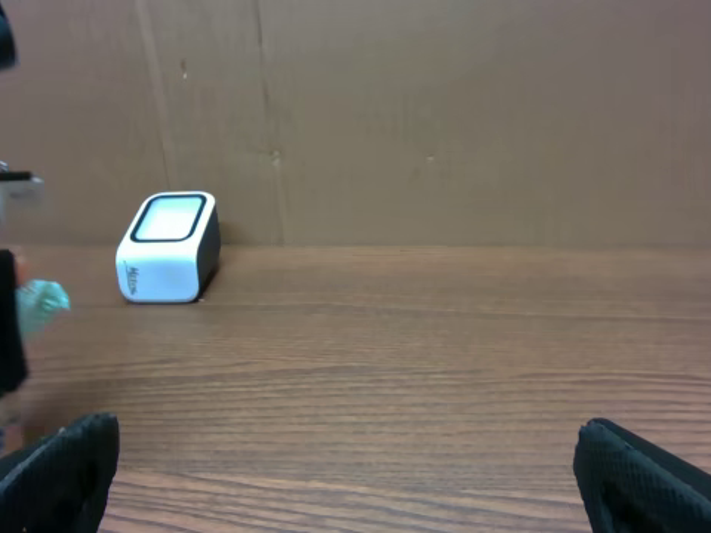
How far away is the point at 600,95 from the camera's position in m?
0.527

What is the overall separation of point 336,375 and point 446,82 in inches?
13.79

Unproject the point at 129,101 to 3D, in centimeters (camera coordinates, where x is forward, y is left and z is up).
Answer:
(59.2, 28.2, 20.6)

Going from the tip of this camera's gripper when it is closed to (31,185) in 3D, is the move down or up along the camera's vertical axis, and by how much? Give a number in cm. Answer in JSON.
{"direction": "up", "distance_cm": 8.5}

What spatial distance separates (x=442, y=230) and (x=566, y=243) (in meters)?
0.155

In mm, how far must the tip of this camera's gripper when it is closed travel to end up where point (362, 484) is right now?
230

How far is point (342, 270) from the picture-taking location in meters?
0.571

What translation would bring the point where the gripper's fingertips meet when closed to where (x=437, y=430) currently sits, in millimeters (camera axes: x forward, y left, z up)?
(244, -60, -81)

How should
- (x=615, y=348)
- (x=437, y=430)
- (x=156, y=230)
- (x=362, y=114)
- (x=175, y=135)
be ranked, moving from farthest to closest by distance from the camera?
(x=175, y=135)
(x=362, y=114)
(x=156, y=230)
(x=615, y=348)
(x=437, y=430)

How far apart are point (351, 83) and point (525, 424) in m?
0.405

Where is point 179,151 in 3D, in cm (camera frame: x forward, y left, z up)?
(61.2, 22.5, 14.7)

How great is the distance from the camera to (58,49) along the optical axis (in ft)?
1.886

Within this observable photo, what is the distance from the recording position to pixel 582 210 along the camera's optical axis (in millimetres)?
584

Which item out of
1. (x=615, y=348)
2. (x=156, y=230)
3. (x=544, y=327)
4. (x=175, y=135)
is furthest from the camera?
(x=175, y=135)

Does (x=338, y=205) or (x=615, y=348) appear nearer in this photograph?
(x=615, y=348)

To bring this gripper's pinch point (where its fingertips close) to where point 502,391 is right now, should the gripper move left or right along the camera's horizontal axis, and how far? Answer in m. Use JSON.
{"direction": "right", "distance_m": 0.116}

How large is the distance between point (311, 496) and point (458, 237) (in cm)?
40.2

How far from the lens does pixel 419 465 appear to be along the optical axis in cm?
31.2

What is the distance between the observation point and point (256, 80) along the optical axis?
563 mm

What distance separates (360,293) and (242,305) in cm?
12.7

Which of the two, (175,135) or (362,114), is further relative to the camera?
(175,135)

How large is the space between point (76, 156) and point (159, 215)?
0.653ft

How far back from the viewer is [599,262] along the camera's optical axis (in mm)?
563

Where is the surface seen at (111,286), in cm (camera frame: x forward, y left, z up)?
(55.9, 28.7, -2.4)

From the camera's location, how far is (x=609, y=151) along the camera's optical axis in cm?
55.1

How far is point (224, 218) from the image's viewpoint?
644 mm

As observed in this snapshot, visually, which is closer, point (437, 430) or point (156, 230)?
point (437, 430)
